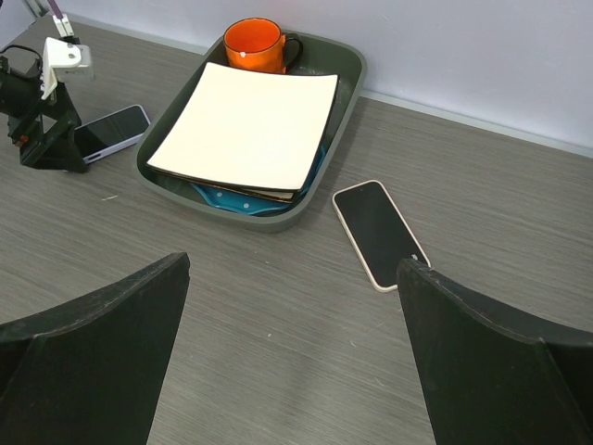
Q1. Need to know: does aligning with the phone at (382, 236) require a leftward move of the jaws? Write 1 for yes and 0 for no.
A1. 0

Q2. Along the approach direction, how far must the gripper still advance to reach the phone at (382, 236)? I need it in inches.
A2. 8 in.

